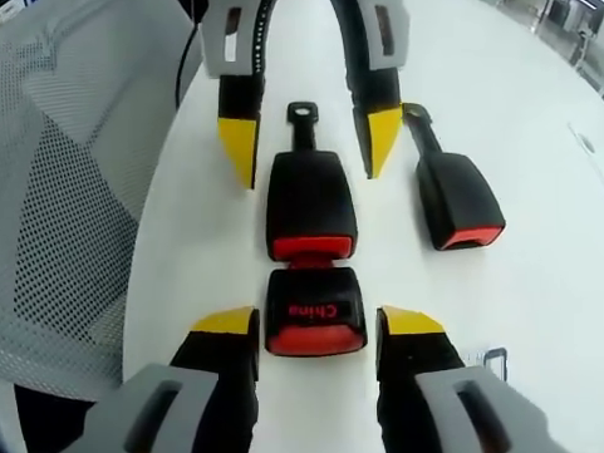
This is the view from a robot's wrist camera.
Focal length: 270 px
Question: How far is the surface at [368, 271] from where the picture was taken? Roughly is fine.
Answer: Around 17 cm.

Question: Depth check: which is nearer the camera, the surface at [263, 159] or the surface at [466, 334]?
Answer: The surface at [466, 334].

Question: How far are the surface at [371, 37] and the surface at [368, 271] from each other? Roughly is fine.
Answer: Around 14 cm.

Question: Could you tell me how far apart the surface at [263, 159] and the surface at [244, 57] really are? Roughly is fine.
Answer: Around 11 cm.

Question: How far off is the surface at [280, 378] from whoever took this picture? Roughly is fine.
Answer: Around 13 cm.

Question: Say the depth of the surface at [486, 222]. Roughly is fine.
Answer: Around 15 cm.

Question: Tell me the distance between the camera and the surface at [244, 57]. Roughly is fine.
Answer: Around 10 cm.

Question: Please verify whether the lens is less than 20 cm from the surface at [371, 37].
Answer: Yes.

